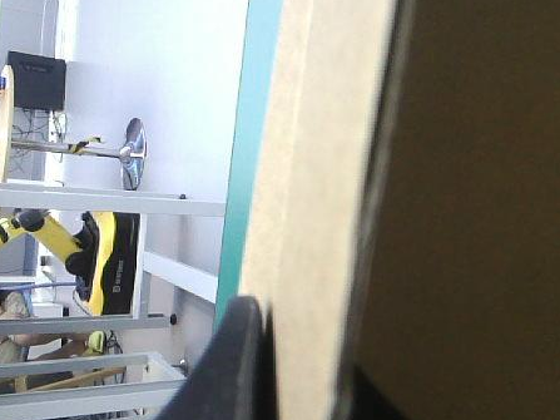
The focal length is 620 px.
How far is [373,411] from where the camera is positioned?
0.260ft

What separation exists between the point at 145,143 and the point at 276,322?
2784 millimetres

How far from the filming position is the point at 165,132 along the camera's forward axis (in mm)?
2628

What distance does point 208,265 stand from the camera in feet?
7.309

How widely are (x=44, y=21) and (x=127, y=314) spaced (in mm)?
2393

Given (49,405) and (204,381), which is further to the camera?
(49,405)

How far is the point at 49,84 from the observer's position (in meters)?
3.935

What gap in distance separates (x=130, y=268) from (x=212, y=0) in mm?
1113

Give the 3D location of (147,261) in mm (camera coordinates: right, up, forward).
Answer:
(-553, -213, 2580)

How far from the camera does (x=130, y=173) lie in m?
2.931

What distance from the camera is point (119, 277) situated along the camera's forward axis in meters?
2.522

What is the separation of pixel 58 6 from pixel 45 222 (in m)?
2.182

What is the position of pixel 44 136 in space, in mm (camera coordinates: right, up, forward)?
(-1523, 480, 3978)

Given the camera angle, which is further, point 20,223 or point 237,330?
point 20,223

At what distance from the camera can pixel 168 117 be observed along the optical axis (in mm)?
2605

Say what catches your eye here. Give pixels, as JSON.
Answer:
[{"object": "board", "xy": [475, 164]}]

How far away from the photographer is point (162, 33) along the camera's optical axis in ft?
8.756
